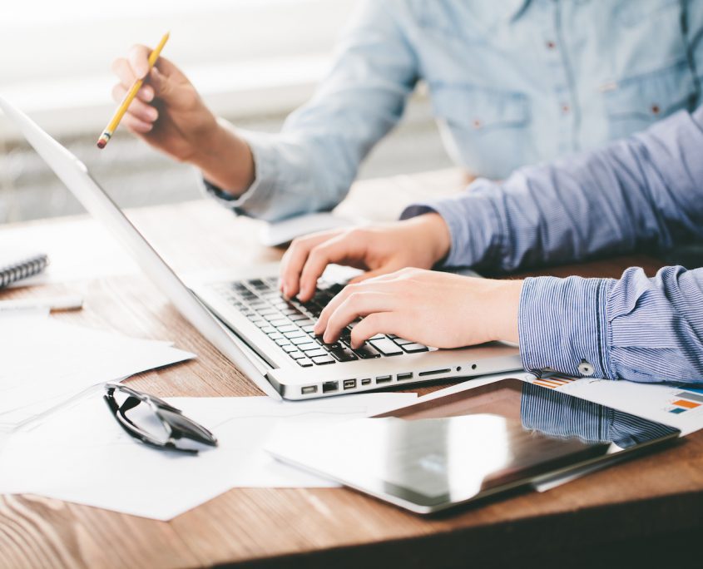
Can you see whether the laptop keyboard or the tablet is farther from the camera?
the laptop keyboard

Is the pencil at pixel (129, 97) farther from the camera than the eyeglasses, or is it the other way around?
the pencil

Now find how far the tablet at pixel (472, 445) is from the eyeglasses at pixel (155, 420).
about 24 cm

